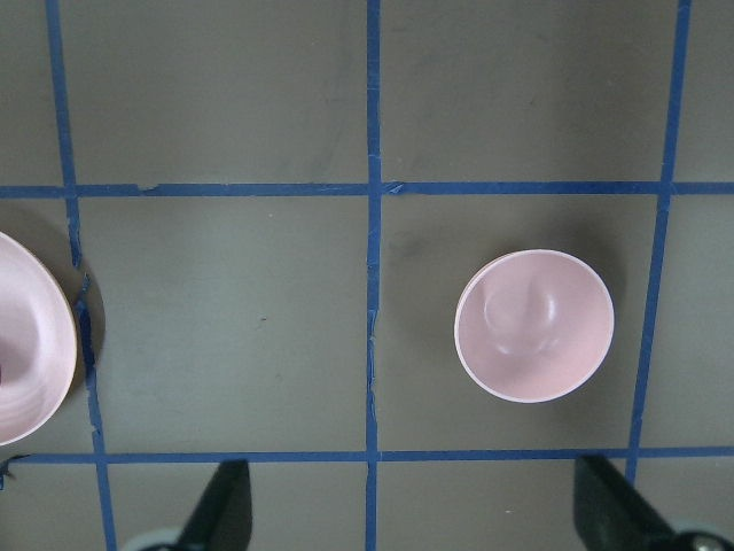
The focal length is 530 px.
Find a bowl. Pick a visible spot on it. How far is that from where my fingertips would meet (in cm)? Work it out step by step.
Where the fingertips would meet: pixel (409, 469), depth ≈ 16.0 cm
Bowl: pixel (533, 326), depth ≈ 44.9 cm
Ahead = object depth − fingertip depth = 44.9 − 16.0 = 28.9 cm
Right of the fingertips ≈ 12.7 cm
Down from the fingertips ≈ -1.6 cm
Total distance = √(ahead² + right² + down²) = √(28.9² + 12.7² + (-1.6)²) = 31.6 cm
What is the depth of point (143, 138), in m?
0.415
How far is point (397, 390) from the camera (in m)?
0.463
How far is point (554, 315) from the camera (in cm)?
44.3
